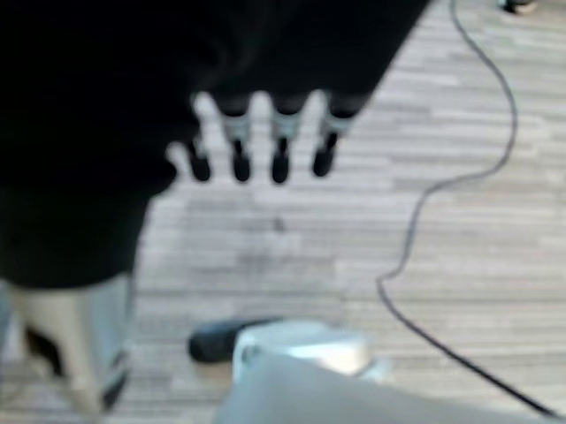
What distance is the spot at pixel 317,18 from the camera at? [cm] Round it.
It's 7 cm away.
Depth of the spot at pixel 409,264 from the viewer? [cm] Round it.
Somewhere near 60 cm.
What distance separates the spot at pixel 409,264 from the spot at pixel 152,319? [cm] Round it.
That's roughly 54 cm.
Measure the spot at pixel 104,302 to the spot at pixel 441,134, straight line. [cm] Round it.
My estimate is 87 cm.
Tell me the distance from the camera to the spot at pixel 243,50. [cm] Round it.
About 7 cm.
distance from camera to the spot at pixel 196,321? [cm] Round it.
Estimated at 55 cm.
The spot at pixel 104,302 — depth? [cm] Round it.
About 9 cm from the camera.
